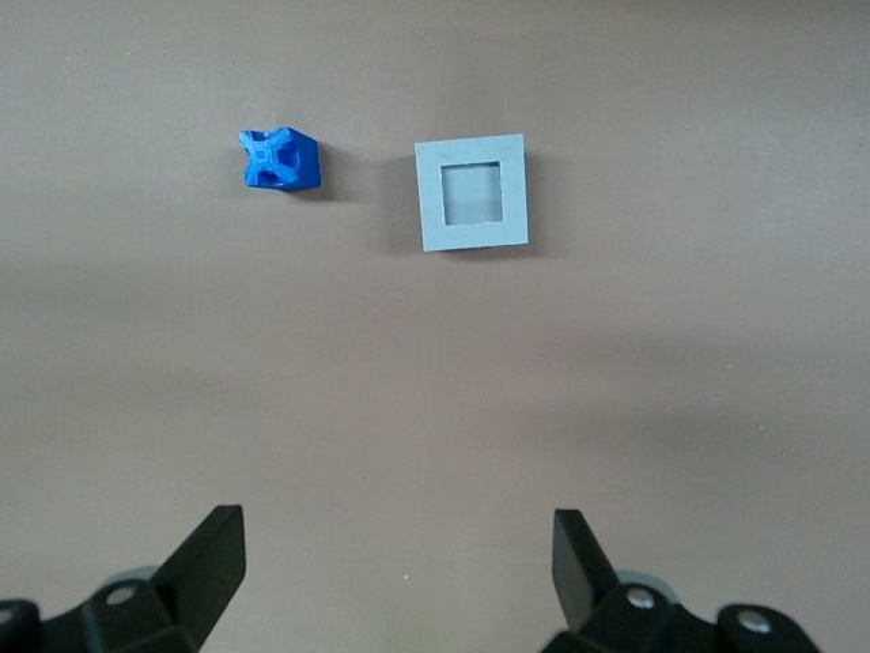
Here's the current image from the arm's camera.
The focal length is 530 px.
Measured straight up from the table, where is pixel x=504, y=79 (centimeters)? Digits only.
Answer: 0.0
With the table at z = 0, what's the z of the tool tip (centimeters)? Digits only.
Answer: 39.5
